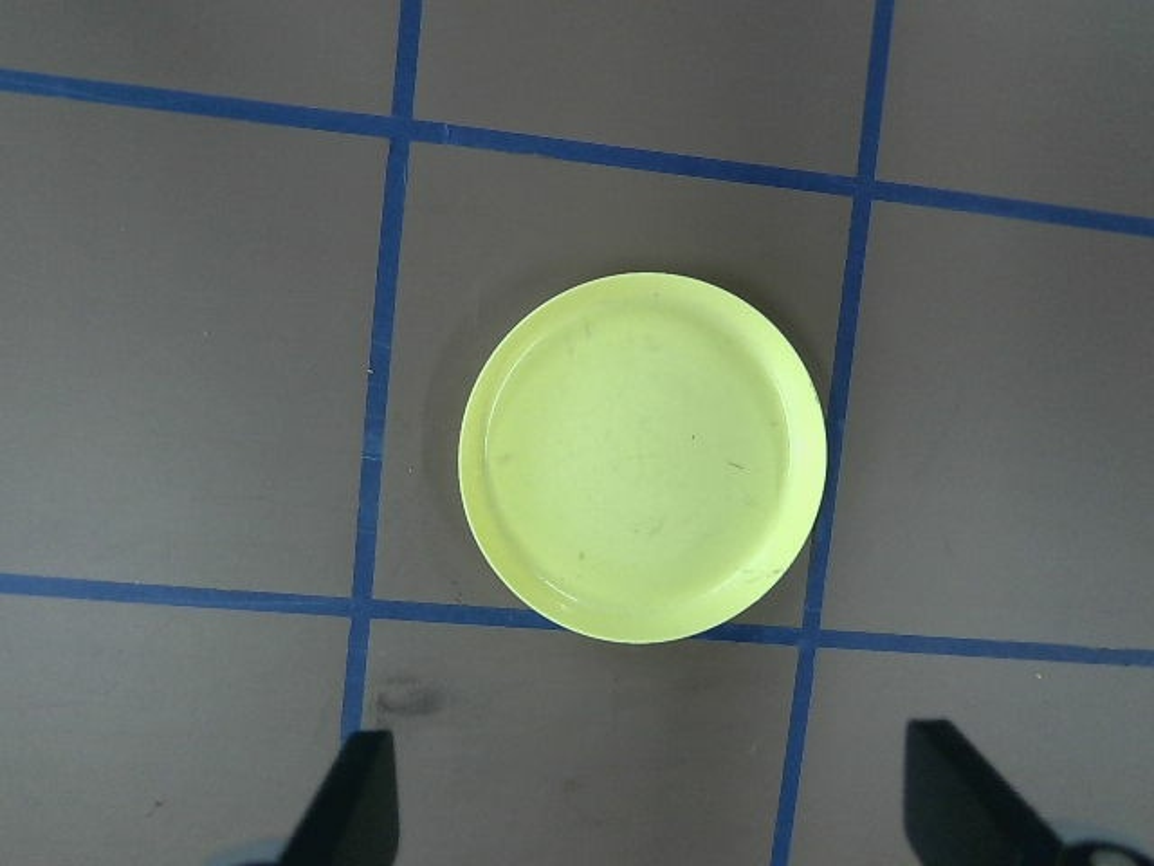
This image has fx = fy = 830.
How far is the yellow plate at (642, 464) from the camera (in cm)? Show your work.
Real size ~ 18.6 cm
Edges: (641, 275), (641, 641)
Size in pixels = 641 - 275 = 366 px
Distance = focal length * real size / size in pixels = 830 * 18.6 / 366 = 42.2 cm
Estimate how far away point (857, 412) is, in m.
0.442
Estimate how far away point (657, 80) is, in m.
0.413
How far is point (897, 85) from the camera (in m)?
0.426
